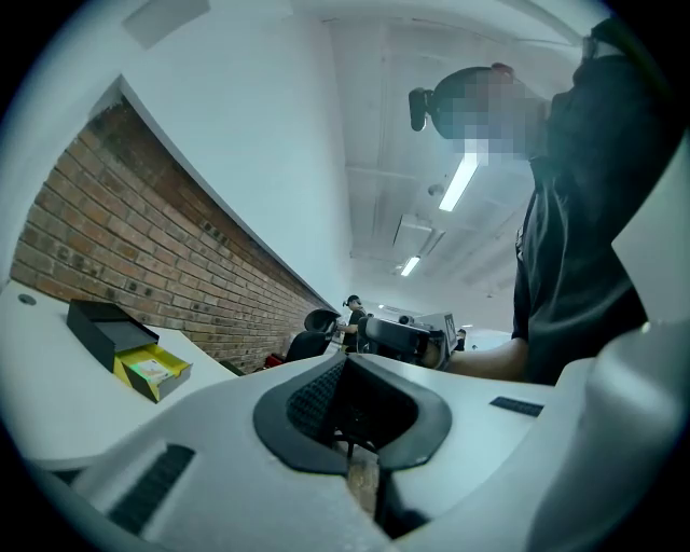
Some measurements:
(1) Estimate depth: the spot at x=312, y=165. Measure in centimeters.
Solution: 131.2 cm.
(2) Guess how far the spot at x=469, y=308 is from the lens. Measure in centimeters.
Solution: 445.0 cm.
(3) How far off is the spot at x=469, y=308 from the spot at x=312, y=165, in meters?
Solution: 5.740 m.
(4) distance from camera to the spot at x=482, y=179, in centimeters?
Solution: 173.2 cm.
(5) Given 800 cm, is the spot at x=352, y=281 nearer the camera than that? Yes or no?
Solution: Yes.
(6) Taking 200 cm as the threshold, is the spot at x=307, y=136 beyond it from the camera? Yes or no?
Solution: No.
